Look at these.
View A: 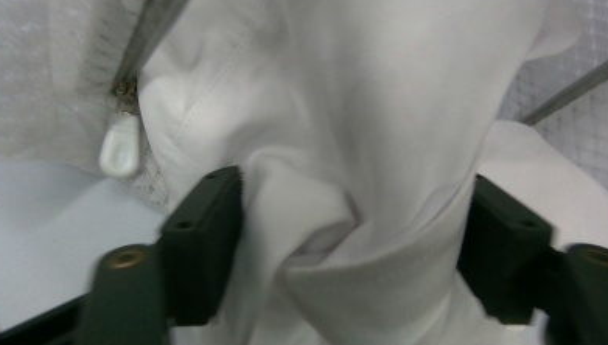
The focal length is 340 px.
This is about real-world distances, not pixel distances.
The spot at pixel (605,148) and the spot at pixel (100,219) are 9.7 inches apart.
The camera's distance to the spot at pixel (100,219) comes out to 4.4 inches.
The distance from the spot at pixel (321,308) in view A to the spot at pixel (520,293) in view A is 1.6 inches.
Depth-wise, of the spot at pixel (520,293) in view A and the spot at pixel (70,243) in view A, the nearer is the spot at pixel (520,293) in view A.
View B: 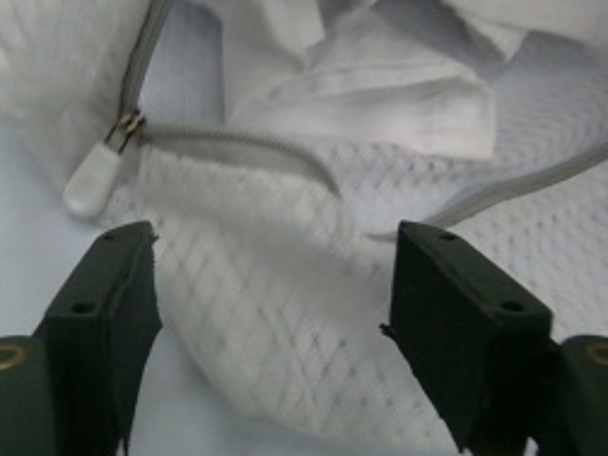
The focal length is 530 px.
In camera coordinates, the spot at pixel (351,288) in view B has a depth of 5.1 inches.
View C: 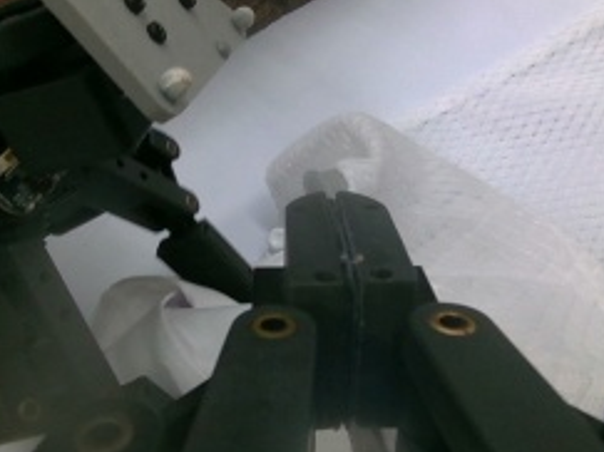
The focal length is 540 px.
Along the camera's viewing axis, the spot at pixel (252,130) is 11.7 inches out.
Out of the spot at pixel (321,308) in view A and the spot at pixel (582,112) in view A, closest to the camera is the spot at pixel (321,308) in view A.
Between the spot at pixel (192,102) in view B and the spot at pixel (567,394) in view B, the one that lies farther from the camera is the spot at pixel (192,102) in view B.
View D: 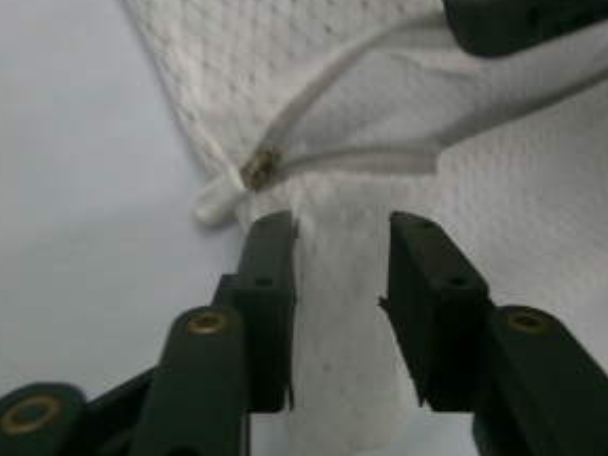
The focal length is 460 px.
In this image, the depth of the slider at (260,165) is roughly 4.8 inches.
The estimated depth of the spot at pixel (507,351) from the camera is 2.5 inches.
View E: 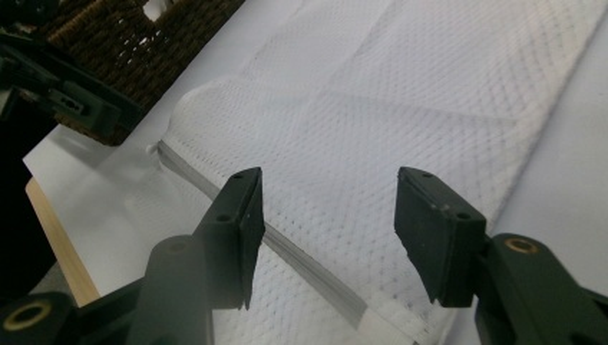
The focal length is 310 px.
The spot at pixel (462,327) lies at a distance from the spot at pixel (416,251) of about 2.7 inches.
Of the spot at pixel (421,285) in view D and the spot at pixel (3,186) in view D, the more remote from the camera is the spot at pixel (3,186) in view D.
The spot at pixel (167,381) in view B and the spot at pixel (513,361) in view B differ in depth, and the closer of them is the spot at pixel (513,361) in view B.
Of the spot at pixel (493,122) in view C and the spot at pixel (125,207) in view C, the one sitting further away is the spot at pixel (493,122) in view C.
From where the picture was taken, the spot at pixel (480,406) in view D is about 2.8 inches away.
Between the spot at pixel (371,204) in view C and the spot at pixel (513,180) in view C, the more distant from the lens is the spot at pixel (513,180) in view C.
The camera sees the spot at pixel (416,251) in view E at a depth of 3.4 inches.
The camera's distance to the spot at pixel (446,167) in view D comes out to 6.4 inches.
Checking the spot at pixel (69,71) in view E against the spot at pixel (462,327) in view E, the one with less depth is the spot at pixel (462,327) in view E.
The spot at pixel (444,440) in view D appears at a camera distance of 5.6 inches.
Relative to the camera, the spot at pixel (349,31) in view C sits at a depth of 13.0 inches.
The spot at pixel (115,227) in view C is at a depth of 10.8 inches.
